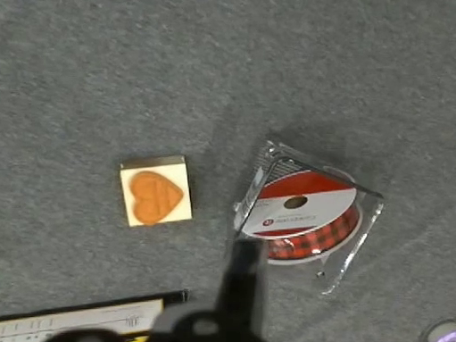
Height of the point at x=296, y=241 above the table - 9.9 centimeters
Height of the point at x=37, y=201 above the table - 0.0 centimeters
